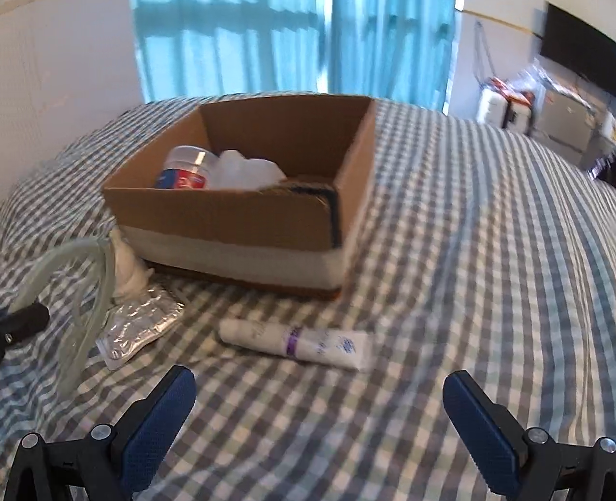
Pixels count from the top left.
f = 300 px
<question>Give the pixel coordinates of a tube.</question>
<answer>294,339</answer>
